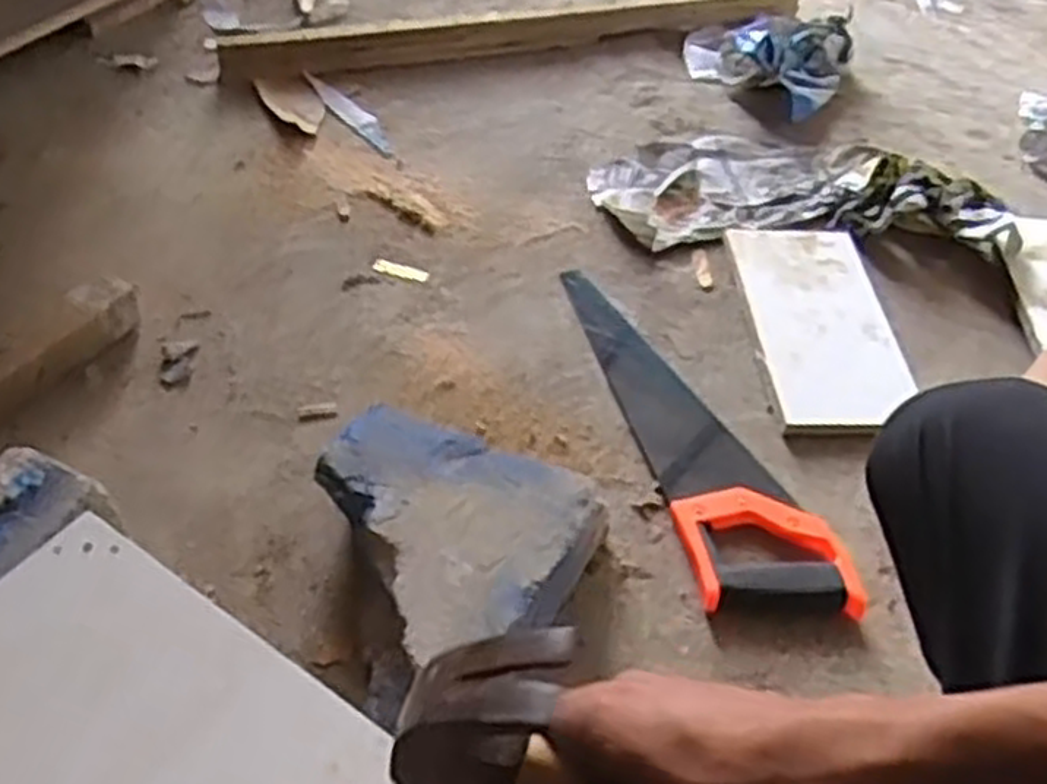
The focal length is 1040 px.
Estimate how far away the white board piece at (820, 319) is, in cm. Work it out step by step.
Edge pixels: (796, 230), (857, 431)
Physical size ≈ 20.5 cm
Apparent size = √((857 - 796)² + (431 - 230)²) = 210 px
Depth = focal length × physical size / apparent size = 1040 × 20.5 / 210 = 101.5 cm
